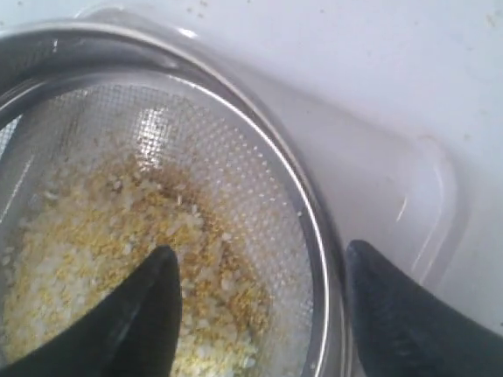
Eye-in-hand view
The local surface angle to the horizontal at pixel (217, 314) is 22 degrees.
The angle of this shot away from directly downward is 13 degrees.
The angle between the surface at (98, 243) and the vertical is 82 degrees.
